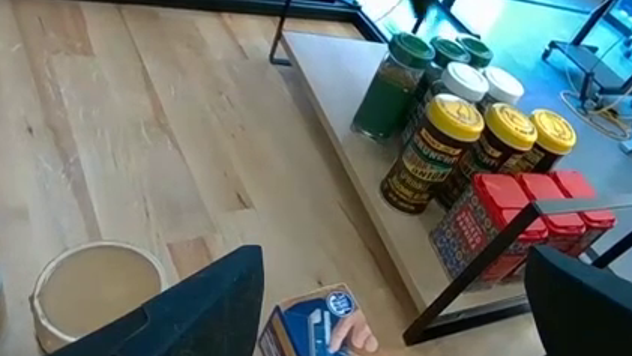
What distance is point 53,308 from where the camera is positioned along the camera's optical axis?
0.233 metres

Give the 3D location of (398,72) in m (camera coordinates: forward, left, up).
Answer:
(0.471, -0.081, 0.102)

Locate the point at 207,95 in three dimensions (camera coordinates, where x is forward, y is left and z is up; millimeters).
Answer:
(551, 119, 91)

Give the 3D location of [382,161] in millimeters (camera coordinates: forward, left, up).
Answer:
(498, -69, 17)

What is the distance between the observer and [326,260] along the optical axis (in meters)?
0.443

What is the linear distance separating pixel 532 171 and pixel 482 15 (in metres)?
3.387

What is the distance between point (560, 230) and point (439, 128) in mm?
126

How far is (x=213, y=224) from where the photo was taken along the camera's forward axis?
43.1cm

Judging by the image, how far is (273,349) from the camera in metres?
0.340

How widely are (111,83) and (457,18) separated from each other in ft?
10.298

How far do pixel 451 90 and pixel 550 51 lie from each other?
11.057 ft

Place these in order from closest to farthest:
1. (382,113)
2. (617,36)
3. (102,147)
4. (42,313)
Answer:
(42,313) → (102,147) → (382,113) → (617,36)

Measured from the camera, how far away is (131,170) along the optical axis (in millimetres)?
443

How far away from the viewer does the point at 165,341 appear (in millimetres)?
65

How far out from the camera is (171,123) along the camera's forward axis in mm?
501

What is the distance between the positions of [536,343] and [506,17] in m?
3.686

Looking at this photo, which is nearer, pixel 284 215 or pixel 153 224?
pixel 153 224

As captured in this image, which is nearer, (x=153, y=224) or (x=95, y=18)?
(x=153, y=224)

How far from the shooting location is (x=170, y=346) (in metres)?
0.065

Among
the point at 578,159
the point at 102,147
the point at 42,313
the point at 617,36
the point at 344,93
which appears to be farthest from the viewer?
the point at 617,36

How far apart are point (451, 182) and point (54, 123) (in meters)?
0.366

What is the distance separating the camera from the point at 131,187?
0.430 meters
